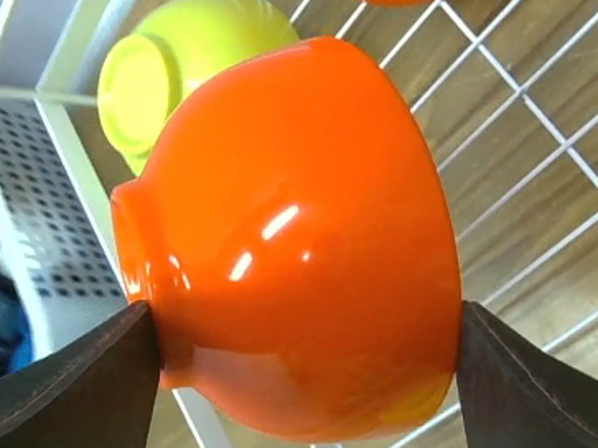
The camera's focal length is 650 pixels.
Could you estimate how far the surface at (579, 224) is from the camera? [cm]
The camera sees the surface at (579, 224) at a depth of 26.3 cm.
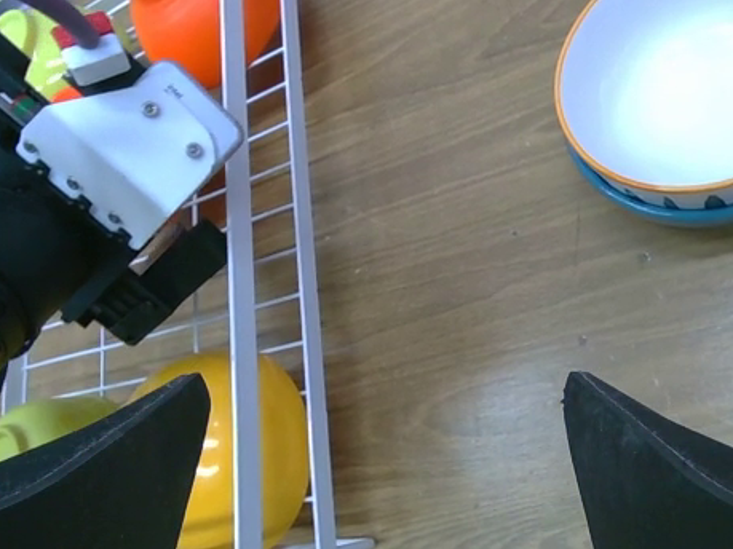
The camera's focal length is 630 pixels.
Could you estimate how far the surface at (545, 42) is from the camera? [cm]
The camera sees the surface at (545, 42) at a depth of 34.4 cm.
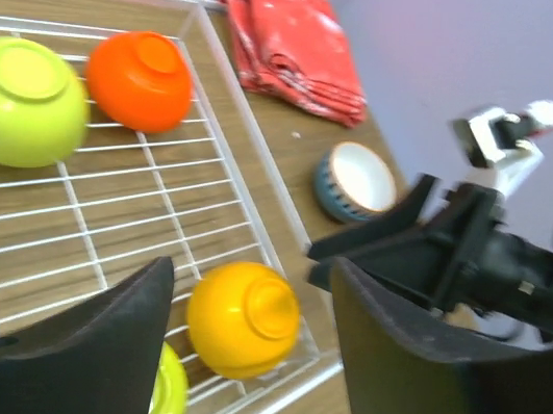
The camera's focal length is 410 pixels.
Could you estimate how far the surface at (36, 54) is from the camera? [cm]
The camera sees the surface at (36, 54) at a depth of 32.3 cm.
